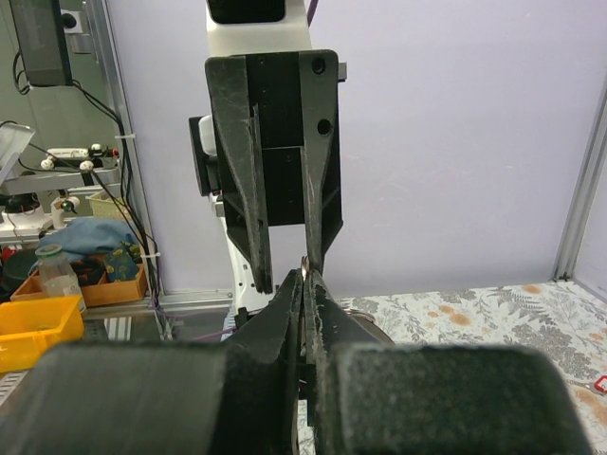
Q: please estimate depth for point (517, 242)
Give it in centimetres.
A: approximately 92.5 cm
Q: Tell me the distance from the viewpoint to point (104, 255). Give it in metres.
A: approximately 0.919 m
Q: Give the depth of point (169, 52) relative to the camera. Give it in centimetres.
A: approximately 68.5 cm
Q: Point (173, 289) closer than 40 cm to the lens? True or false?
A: false
